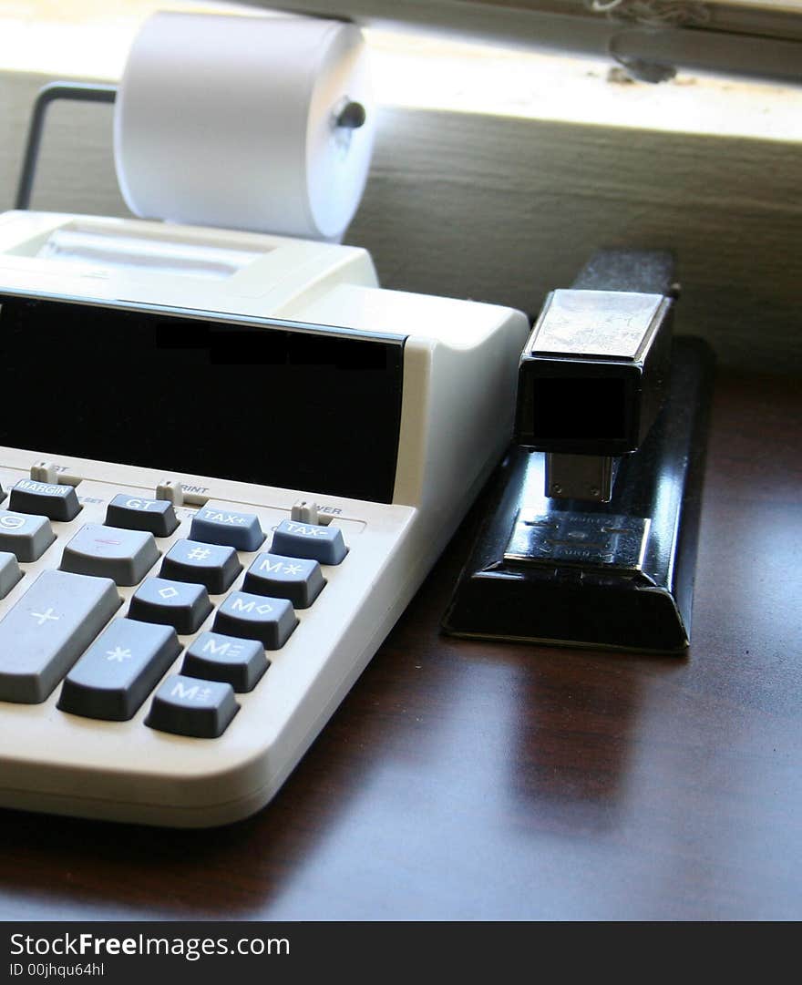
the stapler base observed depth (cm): 45.1
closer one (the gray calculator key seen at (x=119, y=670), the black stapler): gray calculator key
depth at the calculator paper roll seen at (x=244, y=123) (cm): 55.2
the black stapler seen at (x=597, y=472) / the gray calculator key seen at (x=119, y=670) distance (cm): 12.9
